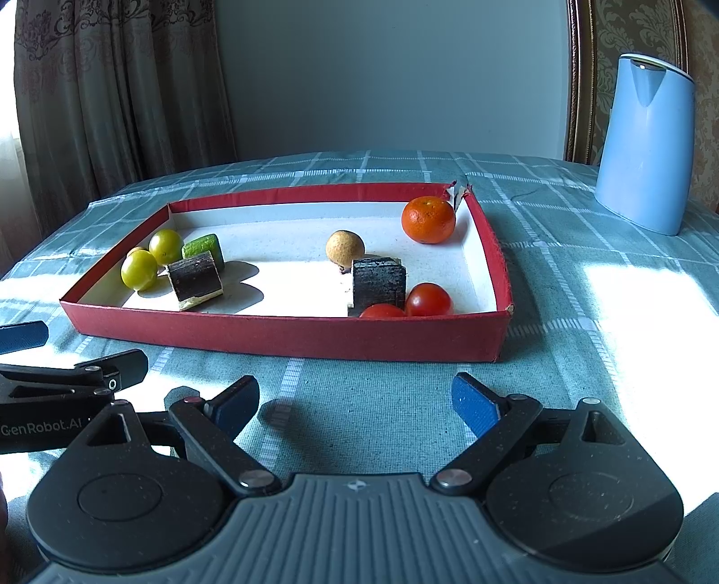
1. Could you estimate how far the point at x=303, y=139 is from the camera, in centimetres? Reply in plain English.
Along the camera's viewing axis, the point at x=303, y=139 is 112.8 centimetres out.
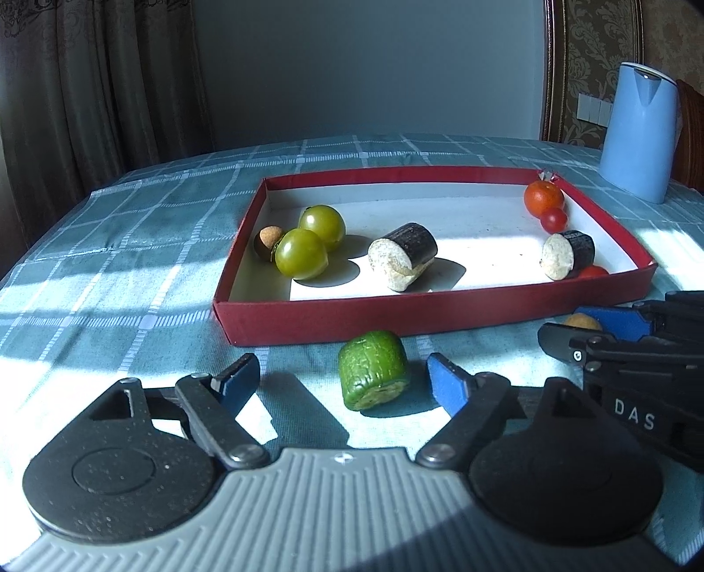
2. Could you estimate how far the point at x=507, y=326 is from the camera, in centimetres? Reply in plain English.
Along the camera's viewing axis, the point at x=507, y=326 is 17.9 centimetres out.
